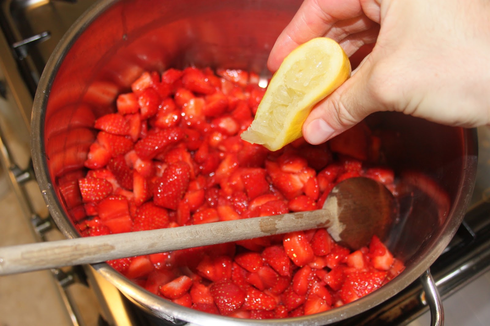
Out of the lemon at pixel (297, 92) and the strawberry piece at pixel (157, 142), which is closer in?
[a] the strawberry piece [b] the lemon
b
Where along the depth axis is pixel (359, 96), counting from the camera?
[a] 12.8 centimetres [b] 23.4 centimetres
b
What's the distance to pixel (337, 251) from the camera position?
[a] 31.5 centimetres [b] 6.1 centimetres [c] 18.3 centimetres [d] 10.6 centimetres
a
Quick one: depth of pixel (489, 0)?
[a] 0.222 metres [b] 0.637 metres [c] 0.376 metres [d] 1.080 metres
a
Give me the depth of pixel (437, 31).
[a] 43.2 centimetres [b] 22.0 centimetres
b
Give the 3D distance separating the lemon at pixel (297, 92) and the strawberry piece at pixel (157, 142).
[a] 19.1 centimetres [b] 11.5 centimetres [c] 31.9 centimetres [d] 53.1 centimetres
b
